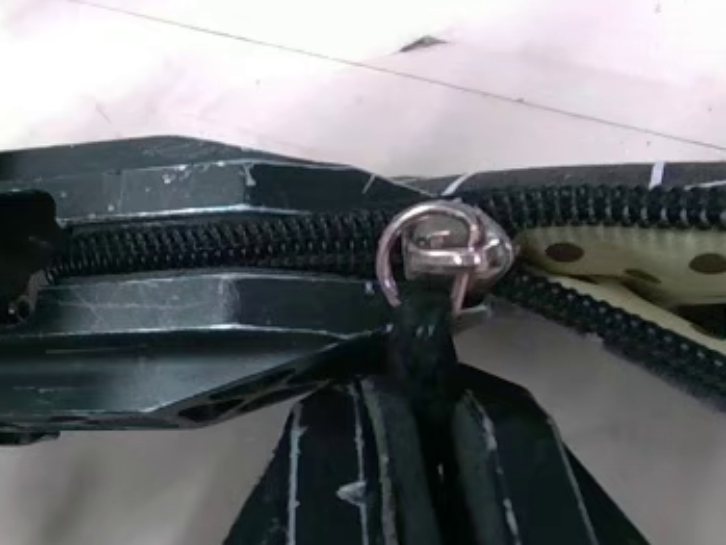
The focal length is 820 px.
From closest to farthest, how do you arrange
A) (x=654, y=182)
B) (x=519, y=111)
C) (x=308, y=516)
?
(x=308, y=516)
(x=654, y=182)
(x=519, y=111)

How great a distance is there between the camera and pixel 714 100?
0.21 m

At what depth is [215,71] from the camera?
0.27m

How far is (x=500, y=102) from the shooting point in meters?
0.23

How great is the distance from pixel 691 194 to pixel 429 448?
0.04 meters

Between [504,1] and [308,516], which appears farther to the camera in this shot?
[504,1]

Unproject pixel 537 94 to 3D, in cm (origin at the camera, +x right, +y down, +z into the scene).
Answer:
(4.7, -4.8, 22.7)

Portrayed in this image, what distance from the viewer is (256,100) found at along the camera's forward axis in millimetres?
250

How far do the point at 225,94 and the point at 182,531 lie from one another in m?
0.14

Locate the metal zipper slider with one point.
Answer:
(444,250)

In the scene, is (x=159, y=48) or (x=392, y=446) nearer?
(x=392, y=446)

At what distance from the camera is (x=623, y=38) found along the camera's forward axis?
23.6 cm

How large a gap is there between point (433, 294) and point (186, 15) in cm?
24.1

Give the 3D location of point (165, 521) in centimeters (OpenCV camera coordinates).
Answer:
(-3.9, 5.0, 16.0)

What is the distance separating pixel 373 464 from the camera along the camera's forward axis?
70 millimetres

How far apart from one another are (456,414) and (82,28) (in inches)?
10.87

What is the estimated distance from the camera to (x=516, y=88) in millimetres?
230

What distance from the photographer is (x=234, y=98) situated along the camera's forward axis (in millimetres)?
253
